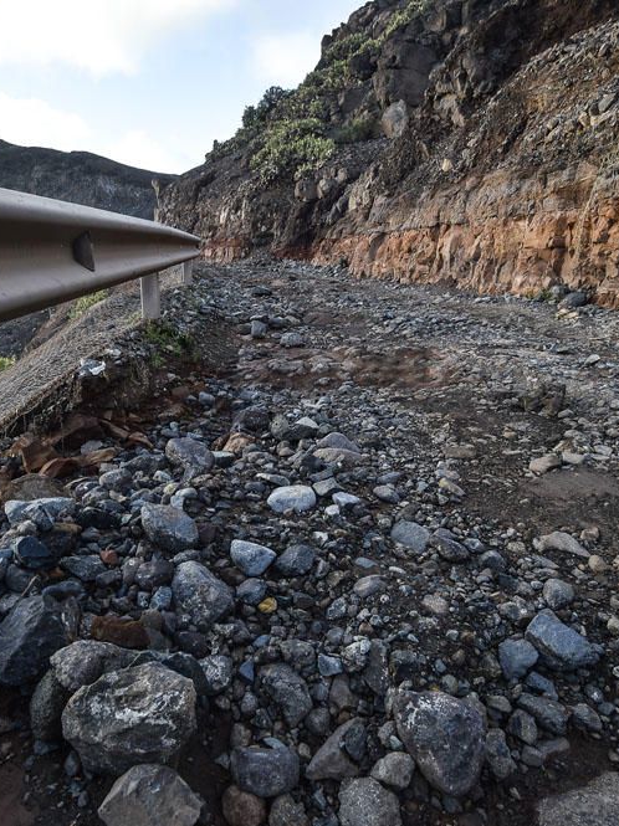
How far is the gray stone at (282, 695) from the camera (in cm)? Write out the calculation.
Endpoints: (265, 666), (305, 718)
Physical span ≈ 18.7 cm
Span in the image = √((305 - 265)² + (718 - 666)²) = 66 px
Focal length ≈ 520 px
Distance = focal length · physical span / span in the image = 520 · 18.7 / 66 = 147.3 cm
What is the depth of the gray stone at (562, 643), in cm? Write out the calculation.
Endpoints: (531, 619), (592, 665)
Physical span ≈ 24.2 cm
Span in the image = √((592 - 531)² + (665 - 619)²) = 76 px
Distance = focal length · physical span / span in the image = 520 · 24.2 / 76 = 165.6 cm
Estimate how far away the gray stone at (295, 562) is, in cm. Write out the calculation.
Endpoints: (275, 560), (315, 560)
Physical span ≈ 14.8 cm
Span in the image = 315 - 275 = 40 px
Distance = focal length · physical span / span in the image = 520 · 14.8 / 40 = 192.4 cm
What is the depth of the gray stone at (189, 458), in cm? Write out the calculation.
Endpoints: (165, 456), (213, 456)
Physical span ≈ 25.2 cm
Span in the image = 213 - 165 = 48 px
Distance = focal length · physical span / span in the image = 520 · 25.2 / 48 = 273.0 cm
